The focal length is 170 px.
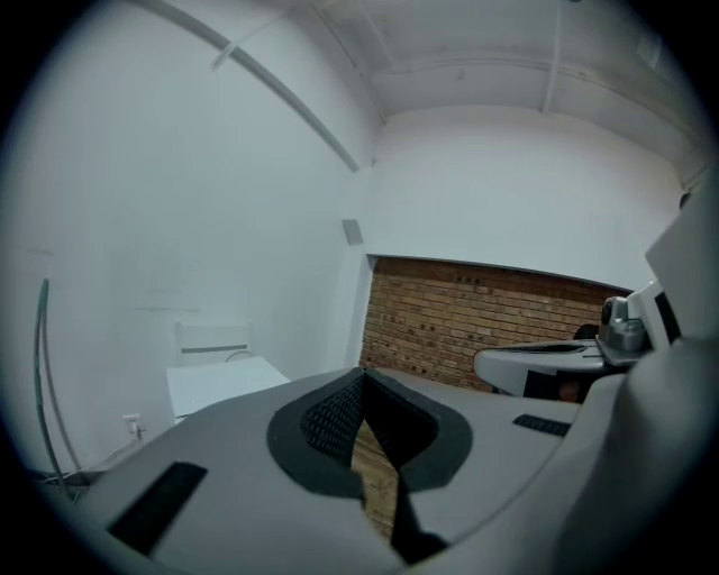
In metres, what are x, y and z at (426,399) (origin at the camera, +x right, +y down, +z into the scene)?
(0.030, 0.053, 0.067)

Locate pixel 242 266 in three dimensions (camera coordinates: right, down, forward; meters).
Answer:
(-0.558, -0.092, 0.698)

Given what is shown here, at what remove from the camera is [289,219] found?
2.880 feet

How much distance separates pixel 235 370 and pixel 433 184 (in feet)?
5.47

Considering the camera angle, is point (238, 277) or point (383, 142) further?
point (383, 142)

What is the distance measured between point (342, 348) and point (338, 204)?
1.13m

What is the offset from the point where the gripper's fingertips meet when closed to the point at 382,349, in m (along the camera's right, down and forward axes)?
(0.173, 0.490, 1.281)

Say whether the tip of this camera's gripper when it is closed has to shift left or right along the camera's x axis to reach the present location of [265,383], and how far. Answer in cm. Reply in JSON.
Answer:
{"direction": "left", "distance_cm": 37.7}

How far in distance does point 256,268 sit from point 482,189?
153.1 cm

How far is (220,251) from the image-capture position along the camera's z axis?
601 millimetres

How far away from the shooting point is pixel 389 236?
1281mm

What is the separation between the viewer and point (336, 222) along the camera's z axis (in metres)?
1.22

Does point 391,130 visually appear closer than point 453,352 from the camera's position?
No

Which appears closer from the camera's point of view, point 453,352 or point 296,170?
point 296,170

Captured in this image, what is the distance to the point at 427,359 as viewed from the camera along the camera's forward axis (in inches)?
47.35

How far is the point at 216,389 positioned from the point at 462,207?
5.373 feet

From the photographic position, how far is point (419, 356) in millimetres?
1236

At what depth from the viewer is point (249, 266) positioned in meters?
0.73

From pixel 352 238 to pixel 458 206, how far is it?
2.774 feet

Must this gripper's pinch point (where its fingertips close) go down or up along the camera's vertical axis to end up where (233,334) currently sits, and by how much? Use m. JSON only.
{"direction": "down", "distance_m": 0.169}

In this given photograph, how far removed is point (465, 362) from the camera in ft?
3.50

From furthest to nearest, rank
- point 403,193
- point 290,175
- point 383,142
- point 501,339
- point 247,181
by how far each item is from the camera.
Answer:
point 383,142, point 403,193, point 501,339, point 290,175, point 247,181

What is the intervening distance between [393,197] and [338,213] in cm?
47.8

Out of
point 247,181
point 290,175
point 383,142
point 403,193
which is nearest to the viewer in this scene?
point 247,181

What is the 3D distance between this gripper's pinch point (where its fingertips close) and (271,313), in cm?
91.0

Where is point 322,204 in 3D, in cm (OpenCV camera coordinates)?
(-26.1, -55.6, 107.6)

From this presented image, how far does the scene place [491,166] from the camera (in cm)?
92.9
